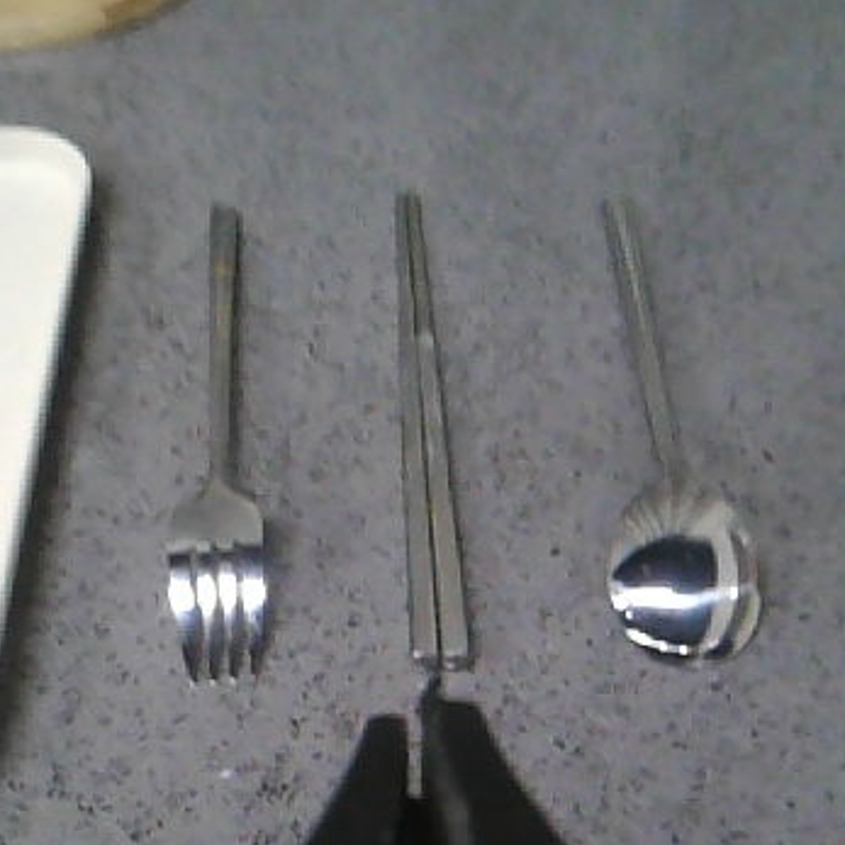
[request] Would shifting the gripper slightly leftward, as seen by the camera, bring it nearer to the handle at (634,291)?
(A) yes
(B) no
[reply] B
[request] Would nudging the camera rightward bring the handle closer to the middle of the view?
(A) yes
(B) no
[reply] A
